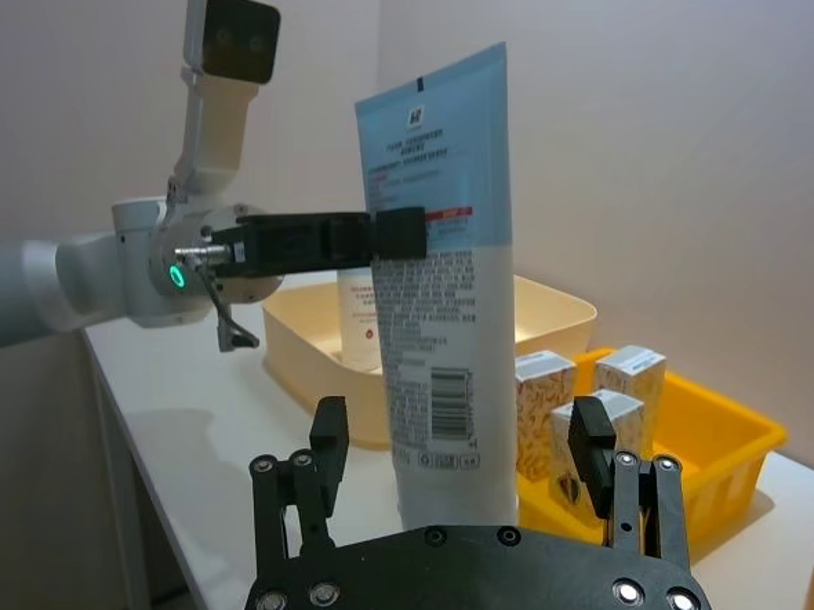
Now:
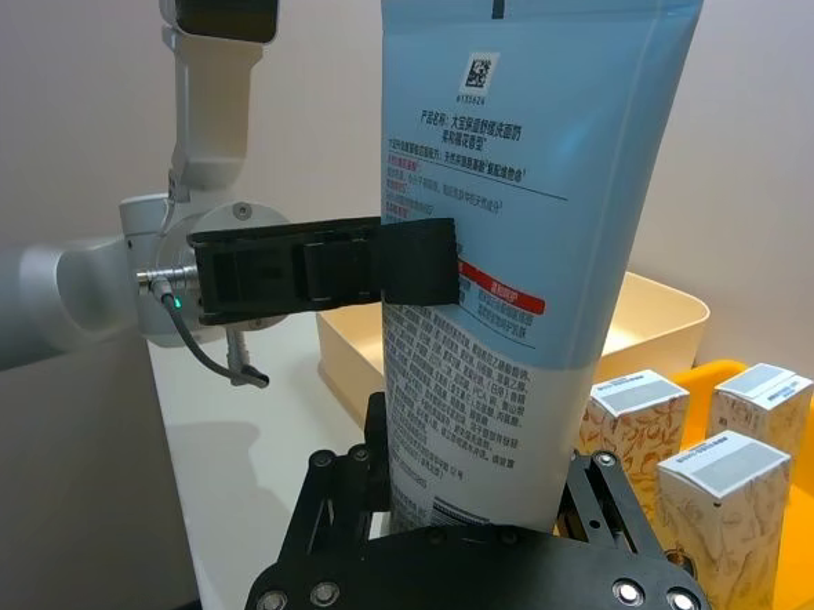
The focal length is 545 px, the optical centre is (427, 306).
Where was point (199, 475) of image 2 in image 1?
[162, 452]
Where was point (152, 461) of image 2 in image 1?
[78, 468]
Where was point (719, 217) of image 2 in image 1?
[603, 234]
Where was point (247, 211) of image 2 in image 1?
[244, 210]
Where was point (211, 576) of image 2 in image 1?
[186, 528]
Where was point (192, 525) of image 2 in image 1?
[161, 491]
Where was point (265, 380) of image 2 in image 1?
[254, 344]
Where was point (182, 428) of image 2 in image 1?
[140, 415]
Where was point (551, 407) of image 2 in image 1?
[481, 310]
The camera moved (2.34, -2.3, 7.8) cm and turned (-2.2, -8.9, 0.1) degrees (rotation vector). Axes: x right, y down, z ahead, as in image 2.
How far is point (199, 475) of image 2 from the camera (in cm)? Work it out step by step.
Same point in image 1: (162, 452)
Lens distortion: small
Corrected for the turn = (162, 452) rotated by (2.2, 8.9, -0.1) degrees = (262, 422)
Parallax in x = 262 - 199 = 63 px
Pixels from centre = 262 - 427 = -165 px
Depth = (focal length · move right - pixels from centre · move ahead) / parallax = (545 · 2.34 - (-165) · 7.8) / 63 = (1275.3 - (-1287)) / 63 = 2562.3 / 63 = 40.7 cm
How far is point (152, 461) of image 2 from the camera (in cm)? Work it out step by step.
Same point in image 1: (78, 468)
Lens distortion: small
Corrected for the turn = (78, 468) rotated by (2.2, 8.9, -0.1) degrees = (190, 434)
Parallax in x = 190 - 152 = 38 px
Pixels from centre = 190 - 427 = -237 px
Depth = (focal length · move right - pixels from centre · move ahead) / parallax = (545 · 2.34 - (-237) · 7.8) / 38 = (1275.3 - (-1848.6)) / 38 = 3123.9 / 38 = 82.2 cm
